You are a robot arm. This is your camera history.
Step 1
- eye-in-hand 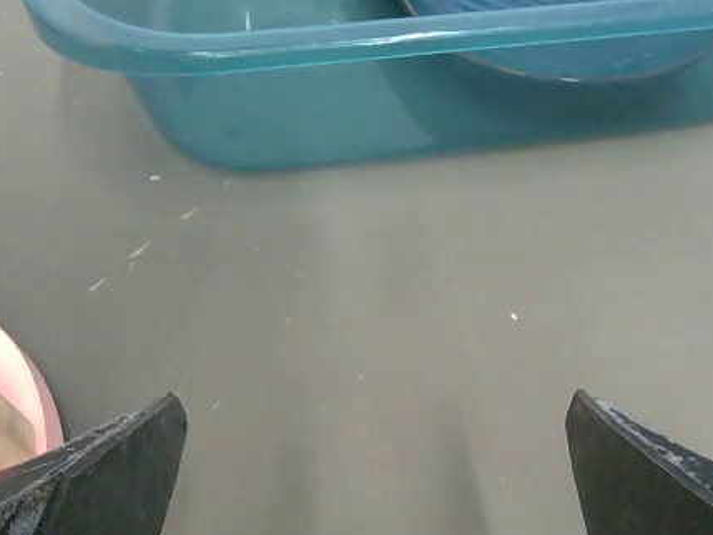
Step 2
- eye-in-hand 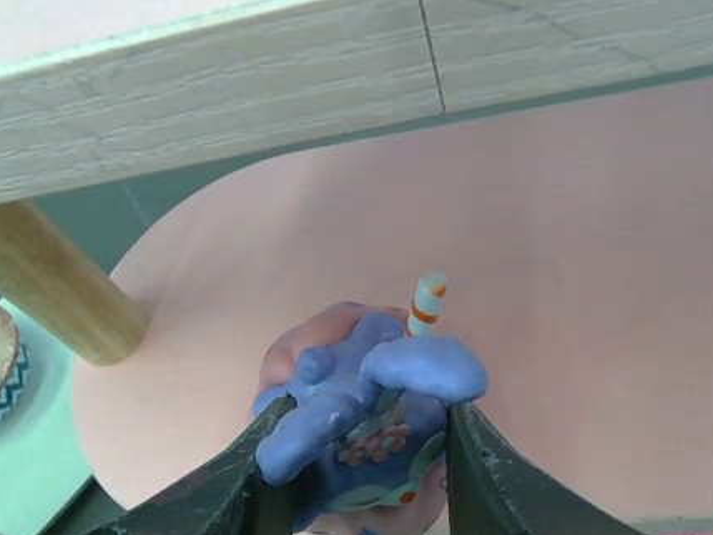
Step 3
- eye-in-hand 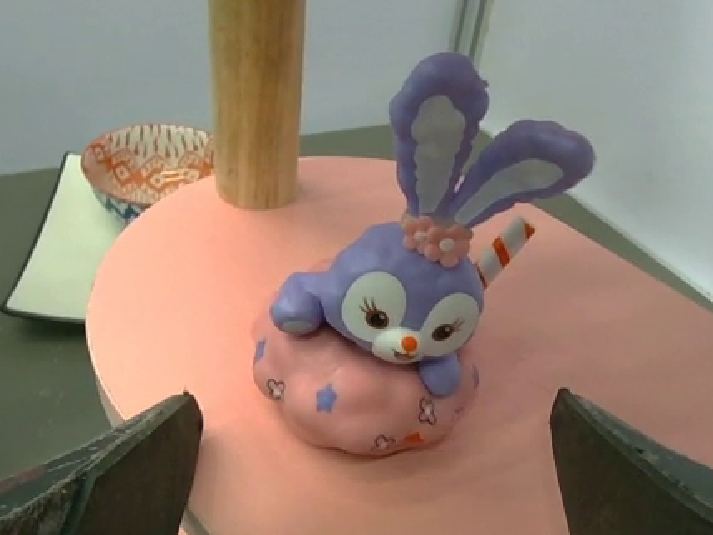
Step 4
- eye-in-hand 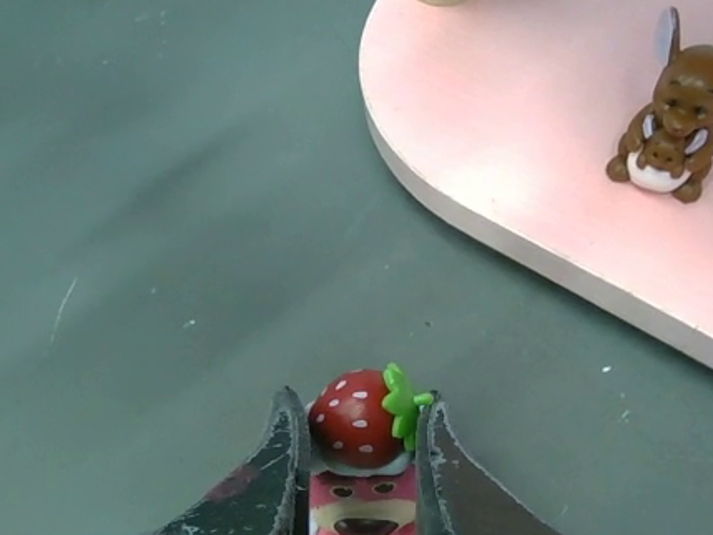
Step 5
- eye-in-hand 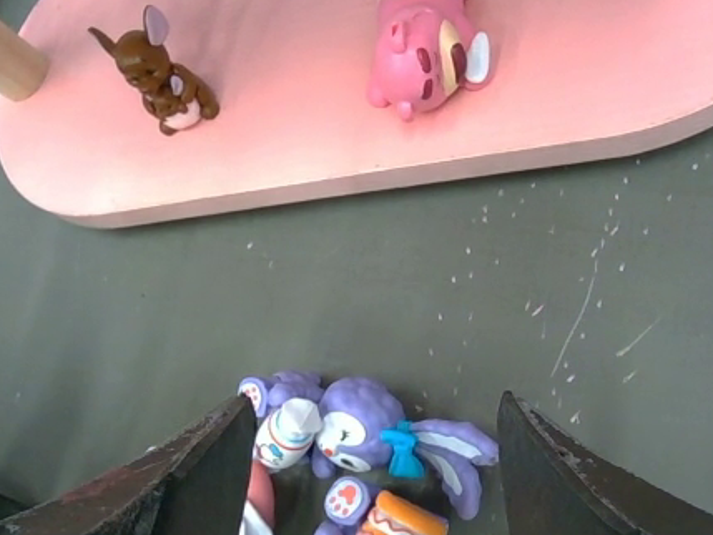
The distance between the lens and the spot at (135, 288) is 318 mm.
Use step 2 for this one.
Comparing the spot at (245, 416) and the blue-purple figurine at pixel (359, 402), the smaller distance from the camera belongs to the blue-purple figurine at pixel (359, 402).
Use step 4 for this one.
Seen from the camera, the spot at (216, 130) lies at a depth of 281 mm.
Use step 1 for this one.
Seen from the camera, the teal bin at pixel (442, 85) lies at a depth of 268 mm.
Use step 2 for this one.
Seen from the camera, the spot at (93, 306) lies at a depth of 244 mm.
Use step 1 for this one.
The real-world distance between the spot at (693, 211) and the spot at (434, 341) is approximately 138 mm.
